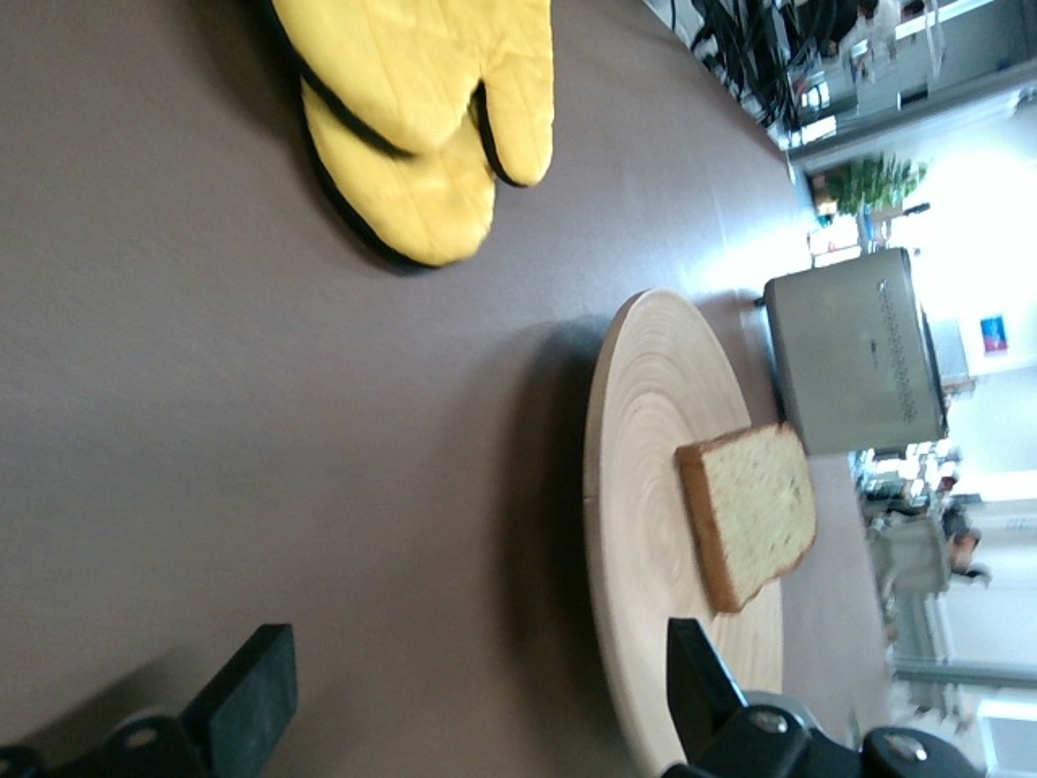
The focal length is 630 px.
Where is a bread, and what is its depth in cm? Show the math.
Location: (747, 478)
Endpoints: (736, 431), (767, 580)
Apparent size = √((767 − 736)² + (580 − 431)²) = 152 px
True size ≈ 11.0 cm
Distance = focal length × true size / apparent size = 630 × 11.0 / 152 = 45.6 cm
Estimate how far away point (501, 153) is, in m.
0.278
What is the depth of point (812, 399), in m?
0.798
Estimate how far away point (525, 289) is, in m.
0.328
